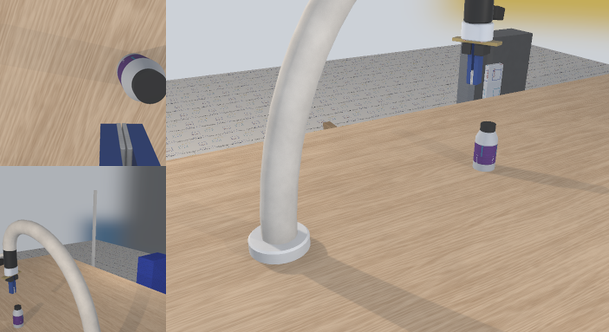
Which is closer: the bottle near (142,78), point (49,45)?
Answer:
The bottle near (142,78).
How distant is point (132,92) from point (32,79)? (Unit: centimeters)
Answer:
About 13.9 cm.
Which sits closer to the camera, point (115,67) or point (132,92), in this frame?
Answer:
Point (132,92).
Tell me how far it is between the bottle near (142,78) and point (115,67). (Unit: centimeters)
Answer:
About 9.5 cm.
Report the depth value at point (7,106). (Unit: centimeters)
Answer:
About 29.8 cm.
